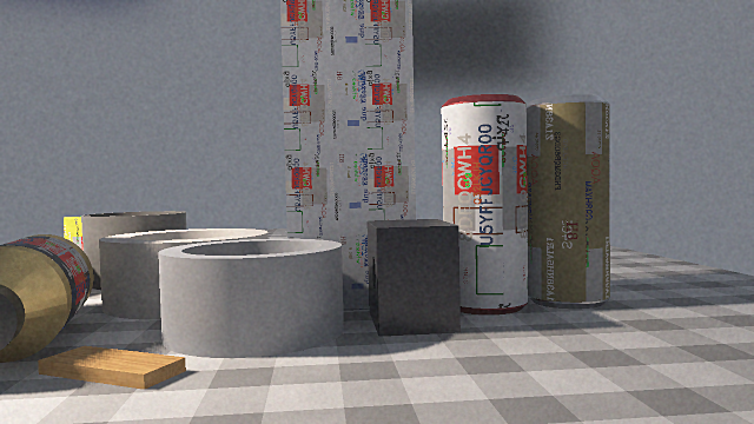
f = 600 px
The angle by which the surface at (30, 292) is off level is 67°.
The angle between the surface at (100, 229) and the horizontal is 89°.
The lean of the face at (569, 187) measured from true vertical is 0°.
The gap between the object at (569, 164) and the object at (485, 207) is 0.5 cm.
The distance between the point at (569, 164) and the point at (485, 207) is 6.1 cm.
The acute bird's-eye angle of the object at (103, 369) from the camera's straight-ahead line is 67°.
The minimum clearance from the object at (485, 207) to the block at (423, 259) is 0.5 cm.
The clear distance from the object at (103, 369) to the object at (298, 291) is 2.0 cm.
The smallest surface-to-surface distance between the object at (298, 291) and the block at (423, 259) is 1.8 cm.
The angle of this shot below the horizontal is 3°.
